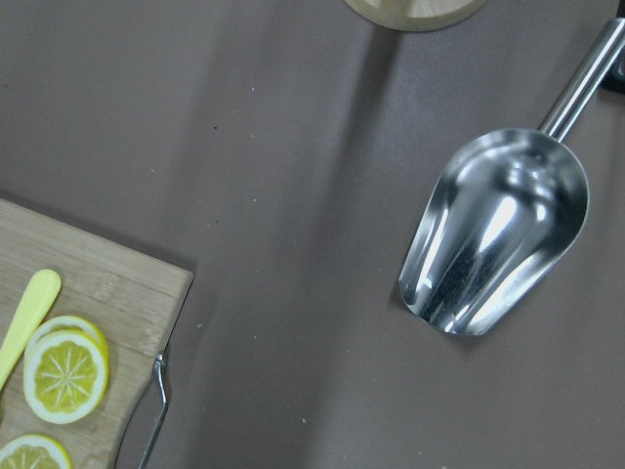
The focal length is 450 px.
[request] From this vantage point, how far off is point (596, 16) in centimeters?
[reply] About 36.4 centimetres.
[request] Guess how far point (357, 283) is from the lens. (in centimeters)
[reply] About 33.9 centimetres.
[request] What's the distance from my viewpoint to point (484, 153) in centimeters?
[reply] About 31.0 centimetres.
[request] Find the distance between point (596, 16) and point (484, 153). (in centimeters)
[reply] About 17.3 centimetres.
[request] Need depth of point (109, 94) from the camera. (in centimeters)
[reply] About 37.1 centimetres.
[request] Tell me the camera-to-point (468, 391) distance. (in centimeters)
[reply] About 32.4 centimetres.
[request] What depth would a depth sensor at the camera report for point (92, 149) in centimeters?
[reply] About 36.4 centimetres.
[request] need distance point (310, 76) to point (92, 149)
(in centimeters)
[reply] About 18.5 centimetres.
